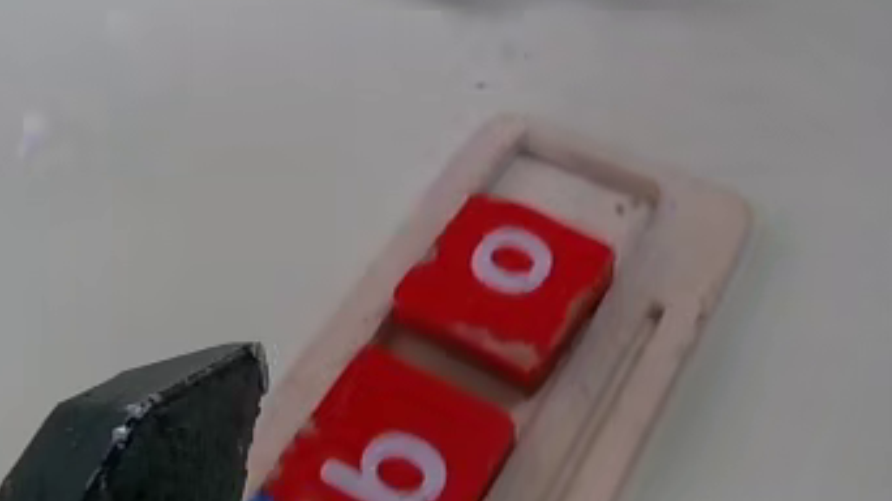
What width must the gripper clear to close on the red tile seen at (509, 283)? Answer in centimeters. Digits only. 3.0
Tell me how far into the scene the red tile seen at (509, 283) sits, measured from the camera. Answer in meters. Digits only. 0.187
